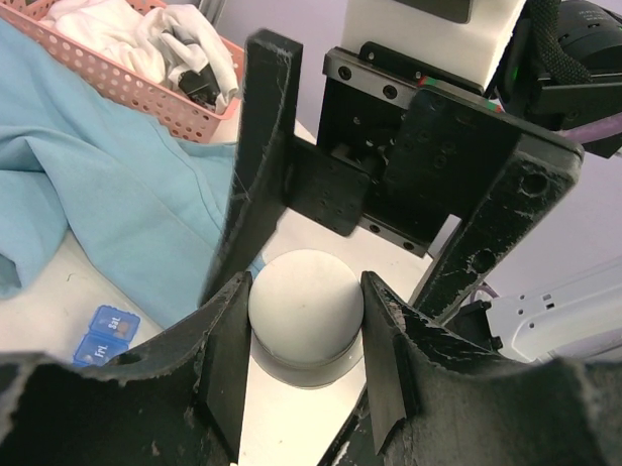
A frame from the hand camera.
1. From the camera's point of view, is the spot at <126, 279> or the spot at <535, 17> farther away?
The spot at <126, 279>
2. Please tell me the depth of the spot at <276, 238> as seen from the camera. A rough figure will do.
55 centimeters
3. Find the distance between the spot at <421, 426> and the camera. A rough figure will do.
7 centimeters
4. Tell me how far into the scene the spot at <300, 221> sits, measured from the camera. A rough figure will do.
60 centimeters
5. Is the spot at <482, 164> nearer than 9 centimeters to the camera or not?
Nope
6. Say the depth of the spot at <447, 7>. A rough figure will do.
12 centimeters
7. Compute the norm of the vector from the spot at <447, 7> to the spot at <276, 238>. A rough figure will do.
45 centimeters
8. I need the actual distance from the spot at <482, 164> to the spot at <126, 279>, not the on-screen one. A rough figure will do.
36 centimeters
